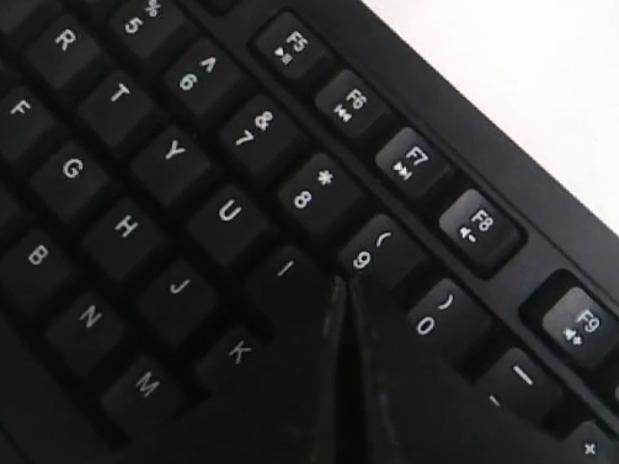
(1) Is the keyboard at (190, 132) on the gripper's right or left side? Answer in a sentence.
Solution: Horizontally, the keyboard is offset from the gripper to the left.
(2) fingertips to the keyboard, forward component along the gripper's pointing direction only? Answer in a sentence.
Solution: Ignoring sideways offset, the keyboard is ahead of the fingertips along the tool axis by 1.3 inches.
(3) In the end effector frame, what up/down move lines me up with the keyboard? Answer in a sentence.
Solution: The gripper-frame vertical offset from the gripper line to the keyboard comes out to 1.4 inches up.
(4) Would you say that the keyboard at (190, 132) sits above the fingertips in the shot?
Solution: Yes.
